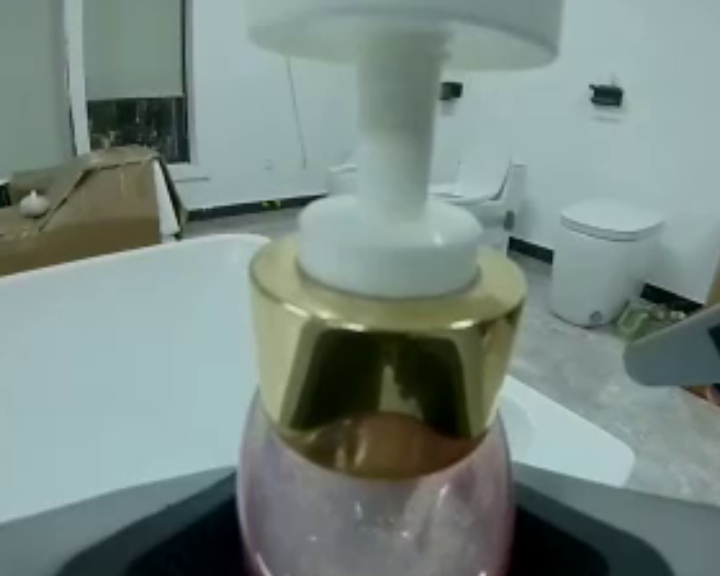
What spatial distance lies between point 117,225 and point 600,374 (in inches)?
75.55

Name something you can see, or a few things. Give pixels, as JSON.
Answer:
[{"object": "bottle", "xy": [379, 510]}]

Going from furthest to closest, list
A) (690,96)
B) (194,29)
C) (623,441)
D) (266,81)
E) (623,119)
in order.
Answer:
(266,81)
(194,29)
(623,119)
(690,96)
(623,441)

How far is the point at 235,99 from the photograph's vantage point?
2826mm

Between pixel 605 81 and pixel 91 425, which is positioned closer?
pixel 91 425

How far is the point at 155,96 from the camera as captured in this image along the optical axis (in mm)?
2540

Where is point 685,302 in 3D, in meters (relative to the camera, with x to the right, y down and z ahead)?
(1.795, 0.092, 1.790)

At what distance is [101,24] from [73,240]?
2.021 meters

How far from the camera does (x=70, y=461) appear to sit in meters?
0.592

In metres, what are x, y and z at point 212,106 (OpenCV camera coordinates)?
(-1.151, -1.406, 2.747)

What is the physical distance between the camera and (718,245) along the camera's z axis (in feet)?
5.224

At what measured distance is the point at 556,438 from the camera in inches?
12.27

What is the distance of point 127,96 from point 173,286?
2.605 meters

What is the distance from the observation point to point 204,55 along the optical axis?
2.562 meters

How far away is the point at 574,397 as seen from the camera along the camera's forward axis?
4.029ft

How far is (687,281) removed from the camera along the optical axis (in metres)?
1.757

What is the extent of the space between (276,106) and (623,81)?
2542mm

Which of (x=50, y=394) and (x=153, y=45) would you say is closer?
(x=50, y=394)
